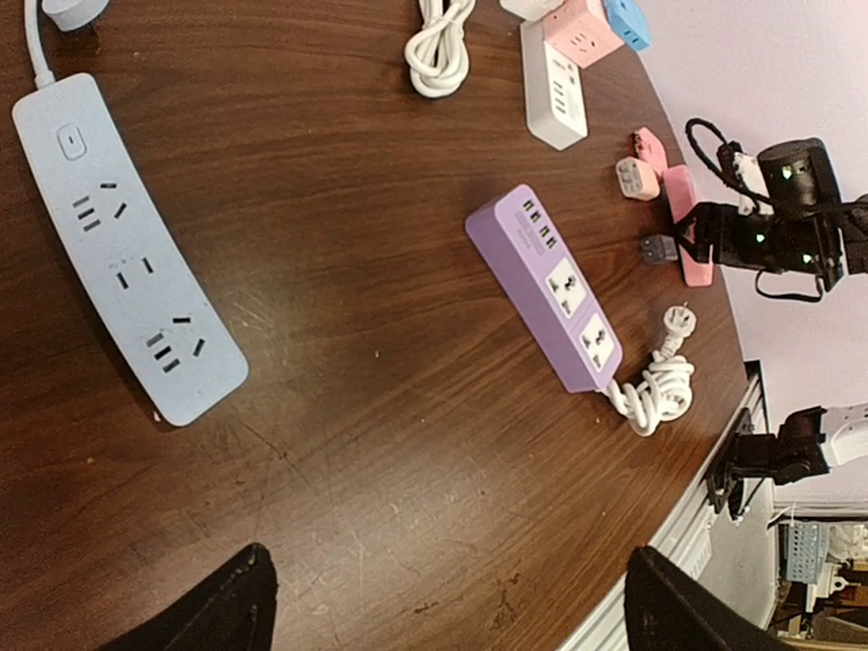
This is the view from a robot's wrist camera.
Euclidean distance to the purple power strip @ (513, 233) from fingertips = 23.5 centimetres
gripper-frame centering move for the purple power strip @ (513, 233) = right by 4.0 centimetres, then up by 3.0 centimetres
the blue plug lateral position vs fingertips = right by 16.2 centimetres
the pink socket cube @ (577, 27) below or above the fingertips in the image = above
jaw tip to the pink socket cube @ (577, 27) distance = 44.0 centimetres
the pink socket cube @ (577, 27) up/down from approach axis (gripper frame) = up by 20.8 centimetres
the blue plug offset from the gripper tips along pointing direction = 35.3 centimetres
